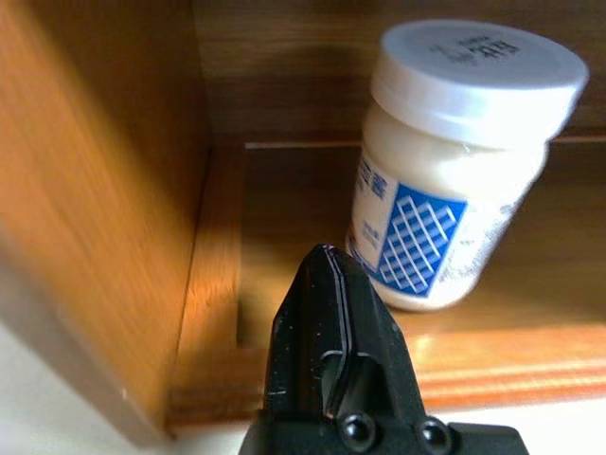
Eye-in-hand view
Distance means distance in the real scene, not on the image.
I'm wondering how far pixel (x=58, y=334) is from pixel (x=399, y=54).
About 10.3 centimeters.

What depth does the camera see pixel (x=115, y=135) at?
About 8.4 centimeters.

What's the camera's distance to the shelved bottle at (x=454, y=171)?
About 10.4 centimeters.

